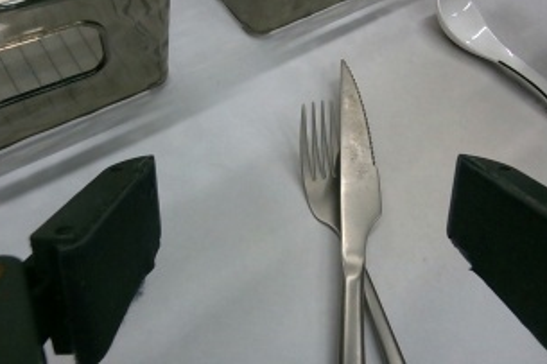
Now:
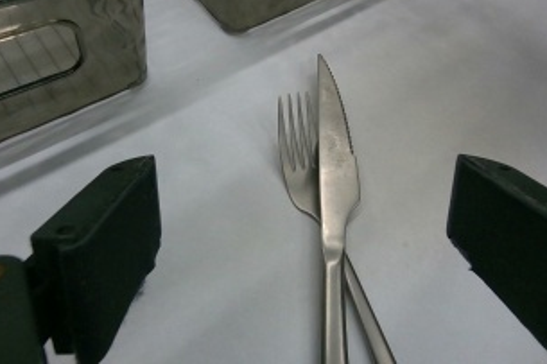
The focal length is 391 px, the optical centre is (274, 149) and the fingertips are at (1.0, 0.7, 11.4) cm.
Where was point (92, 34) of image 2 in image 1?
[116, 36]
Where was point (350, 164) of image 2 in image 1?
[372, 175]
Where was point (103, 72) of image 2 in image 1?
[124, 73]
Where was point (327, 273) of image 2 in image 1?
[346, 288]
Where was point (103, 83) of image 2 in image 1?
[123, 83]
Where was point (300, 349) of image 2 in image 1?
out of view
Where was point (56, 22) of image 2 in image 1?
[81, 24]
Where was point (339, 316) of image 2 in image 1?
[358, 332]
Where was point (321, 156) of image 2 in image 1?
[343, 167]
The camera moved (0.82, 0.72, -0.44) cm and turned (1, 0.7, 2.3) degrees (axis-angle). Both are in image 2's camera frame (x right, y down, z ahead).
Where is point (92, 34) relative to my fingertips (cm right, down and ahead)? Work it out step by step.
In image 1: (116, 36)
Lens distortion: small
With the camera's turn undone = (116, 36) rotated by (-1, -0.7, -2.3) degrees = (107, 49)
Parallax in x = 107 - 92 = 15 px
Pixels from centre = 107 - 274 = -167 px
Depth = (focal length × move right - pixels from centre × move ahead) / parallax = (391 × 0.82 - (-167) × (-0.44)) / 15 = (320.62 - 73.48) / 15 = 247.14 / 15 = 16.5 cm
Right of the camera = (x - centre x) × depth / focal length = (92 - 274) × 16.5 / 391 = -7.7 cm
Down from the camera = (y - centre y) × depth / focal length = (34 - 149) × 16.5 / 391 = -4.9 cm
Offset = (right, down, depth) - fingertips = (-7.7, -4.9, 16.5) - (1.0, 0.7, 11.4) = (-8.7, -5.6, 5.1) cm
If I closed now, would that point be between the fingertips? no
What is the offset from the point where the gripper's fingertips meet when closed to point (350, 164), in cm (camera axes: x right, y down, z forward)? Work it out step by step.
In image 1: (372, 175)
Lens distortion: small
With the camera's turn undone = (372, 175) rotated by (-1, -0.7, -2.3) degrees = (368, 178)
Parallax in x = 368 - 350 = 18 px
Pixels from centre = 368 - 274 = 94 px
Depth = (focal length × move right - pixels from centre × move ahead) / parallax = (391 × 0.82 - 94 × (-0.44)) / 18 = (320.62 - (-41.36)) / 18 = 361.98 / 18 = 20.1 cm
Right of the camera = (x - centre x) × depth / focal length = (350 - 274) × 20.1 / 391 = 3.9 cm
Down from the camera = (y - centre y) × depth / focal length = (164 - 149) × 20.1 / 391 = 0.8 cm
Offset = (right, down, depth) - fingertips = (3.9, 0.8, 20.1) - (1.0, 0.7, 11.4) = (2.9, 0.1, 8.7) cm
If I closed now, would that point be between the fingertips? no
